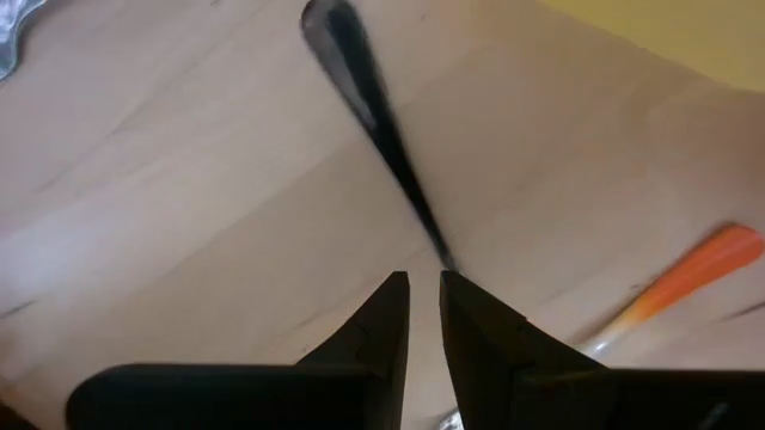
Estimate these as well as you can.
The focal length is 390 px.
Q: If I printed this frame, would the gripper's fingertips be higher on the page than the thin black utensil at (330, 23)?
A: No
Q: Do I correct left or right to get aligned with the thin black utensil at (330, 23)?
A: Left
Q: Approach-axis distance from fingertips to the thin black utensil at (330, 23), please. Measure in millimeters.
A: 33 mm
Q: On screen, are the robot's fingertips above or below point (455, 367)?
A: Above
